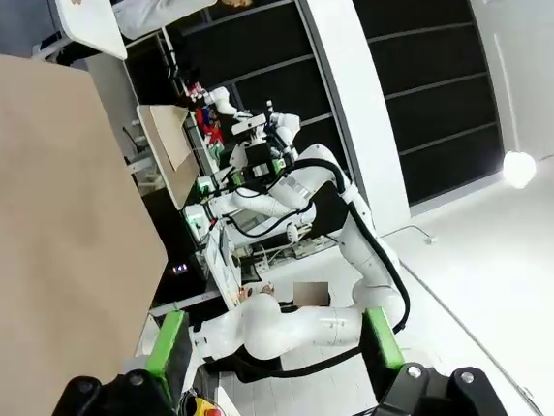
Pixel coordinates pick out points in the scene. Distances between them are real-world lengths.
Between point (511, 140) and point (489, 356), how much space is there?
3886mm

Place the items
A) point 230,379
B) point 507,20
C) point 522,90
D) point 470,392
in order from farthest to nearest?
point 522,90 → point 507,20 → point 230,379 → point 470,392

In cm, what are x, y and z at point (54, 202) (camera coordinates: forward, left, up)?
(50.6, 37.3, 1.3)

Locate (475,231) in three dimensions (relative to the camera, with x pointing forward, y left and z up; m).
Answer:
(4.069, -2.586, -0.281)

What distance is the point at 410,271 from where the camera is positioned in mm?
3904

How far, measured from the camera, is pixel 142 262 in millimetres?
805

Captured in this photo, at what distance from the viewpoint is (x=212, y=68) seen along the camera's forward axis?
4.549m

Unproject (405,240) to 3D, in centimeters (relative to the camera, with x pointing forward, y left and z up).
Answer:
(457.0, -175.9, -44.1)

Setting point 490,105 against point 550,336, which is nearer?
point 550,336

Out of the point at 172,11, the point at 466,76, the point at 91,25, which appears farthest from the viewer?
the point at 466,76

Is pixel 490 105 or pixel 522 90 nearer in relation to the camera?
pixel 522 90

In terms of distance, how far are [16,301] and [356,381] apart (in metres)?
2.983

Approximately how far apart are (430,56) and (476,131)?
4.714 feet

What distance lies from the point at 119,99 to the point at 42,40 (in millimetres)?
1662

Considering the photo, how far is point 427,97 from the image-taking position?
4718mm

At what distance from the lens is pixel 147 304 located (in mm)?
733

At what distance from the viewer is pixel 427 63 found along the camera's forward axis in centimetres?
455.3

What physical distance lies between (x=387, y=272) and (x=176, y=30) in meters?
4.404

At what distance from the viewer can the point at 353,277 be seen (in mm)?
4343

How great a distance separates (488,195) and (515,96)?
1.604 metres

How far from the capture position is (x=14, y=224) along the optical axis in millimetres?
381

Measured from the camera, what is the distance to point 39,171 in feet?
1.588

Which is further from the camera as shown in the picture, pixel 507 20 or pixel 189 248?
pixel 507 20
